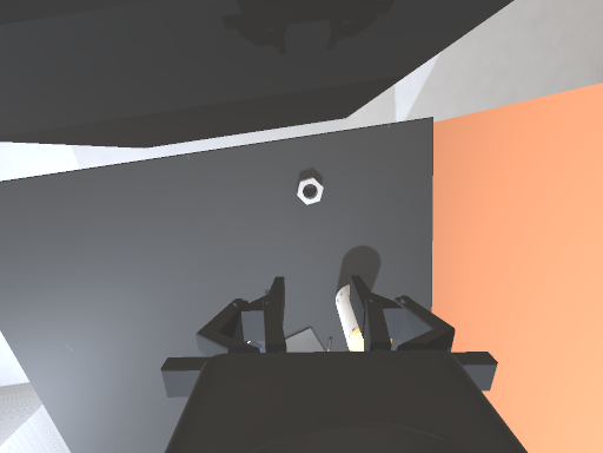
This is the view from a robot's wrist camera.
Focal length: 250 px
The camera sees the nut near 313,197 at a depth of 40.7 cm.
From the lens, the spot at 521,195 is about 52.1 cm away.
The spot at 590,171 appears at a camera distance of 39.2 cm.
As the crow flies, the spot at 323,280 to the nut near 313,197 is 16.2 cm.
In this image, the depth of the spot at 138,365 is roughly 50.8 cm.
The estimated depth of the spot at 323,280 from the camera is 46.7 cm.
Seen from the camera, of the spot at 187,26 and the spot at 177,104 the further one is the spot at 177,104.
